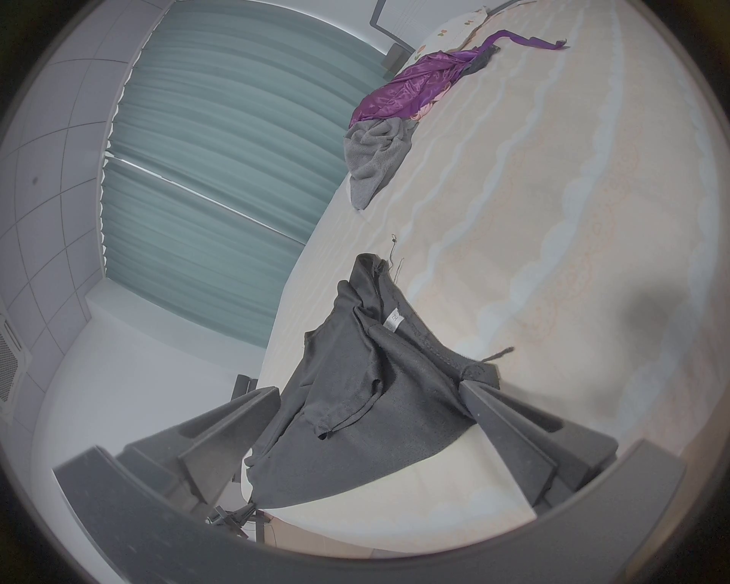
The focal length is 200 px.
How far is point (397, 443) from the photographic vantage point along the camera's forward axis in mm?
106

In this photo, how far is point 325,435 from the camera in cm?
16.6

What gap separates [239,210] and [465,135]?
6.025 ft

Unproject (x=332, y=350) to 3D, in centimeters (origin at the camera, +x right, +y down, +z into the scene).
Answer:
(-3.6, 6.7, 21.7)

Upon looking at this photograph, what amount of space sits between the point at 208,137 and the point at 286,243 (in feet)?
3.76

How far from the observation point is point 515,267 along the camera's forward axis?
95 mm

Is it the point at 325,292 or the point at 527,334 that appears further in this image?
the point at 325,292

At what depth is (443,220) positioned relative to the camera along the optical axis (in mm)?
168

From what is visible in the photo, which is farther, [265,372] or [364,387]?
[265,372]

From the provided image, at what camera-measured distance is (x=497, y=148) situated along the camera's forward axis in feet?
0.43

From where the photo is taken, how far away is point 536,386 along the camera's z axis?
0.06m

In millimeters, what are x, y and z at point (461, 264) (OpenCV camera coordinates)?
(70, -20, 134)

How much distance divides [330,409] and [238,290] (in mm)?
2248

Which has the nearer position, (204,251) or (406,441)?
(406,441)

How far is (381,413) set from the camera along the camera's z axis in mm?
127

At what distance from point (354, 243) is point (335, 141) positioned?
1435mm

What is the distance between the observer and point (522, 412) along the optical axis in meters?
0.06

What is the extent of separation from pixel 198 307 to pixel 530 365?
2.74m

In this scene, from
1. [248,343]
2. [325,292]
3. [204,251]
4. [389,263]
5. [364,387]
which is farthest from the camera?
[248,343]

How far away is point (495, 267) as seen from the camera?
0.11 metres

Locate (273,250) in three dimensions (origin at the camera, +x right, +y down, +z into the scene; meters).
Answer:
(-0.863, -0.390, 1.753)

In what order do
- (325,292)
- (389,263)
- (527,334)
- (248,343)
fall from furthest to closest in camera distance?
(248,343) > (325,292) > (389,263) > (527,334)

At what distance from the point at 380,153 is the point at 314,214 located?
4.644 feet
